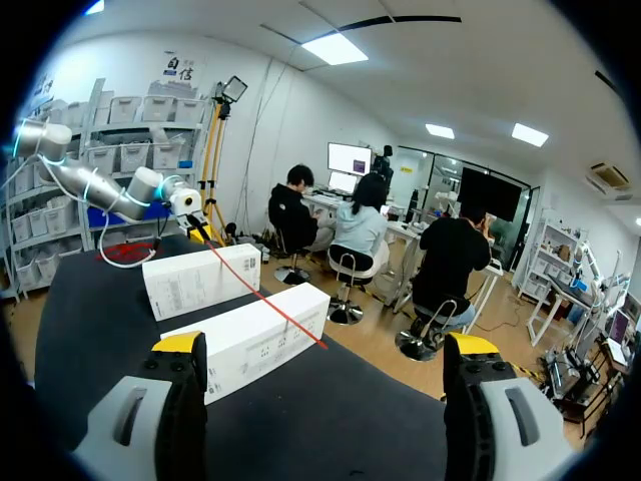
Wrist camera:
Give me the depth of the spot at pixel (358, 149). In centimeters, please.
That's 226.4 centimeters.
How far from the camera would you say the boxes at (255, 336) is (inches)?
Around 9.7 inches.
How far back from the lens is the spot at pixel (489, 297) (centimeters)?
Roughly 245.2 centimeters.
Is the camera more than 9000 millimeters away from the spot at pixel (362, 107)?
no
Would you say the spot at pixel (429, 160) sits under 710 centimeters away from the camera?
yes
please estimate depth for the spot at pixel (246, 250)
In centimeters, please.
About 47.2 centimeters from the camera.
